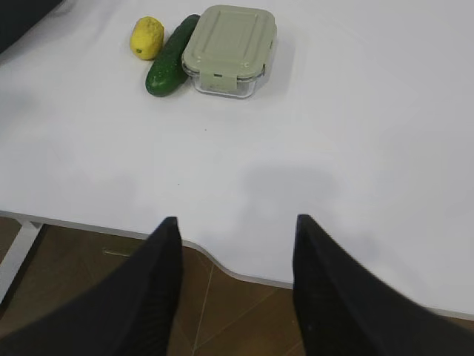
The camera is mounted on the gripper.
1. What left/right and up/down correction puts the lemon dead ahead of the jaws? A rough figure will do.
Left by 11 cm; up by 2 cm
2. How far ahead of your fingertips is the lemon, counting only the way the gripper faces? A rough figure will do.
Around 43 cm
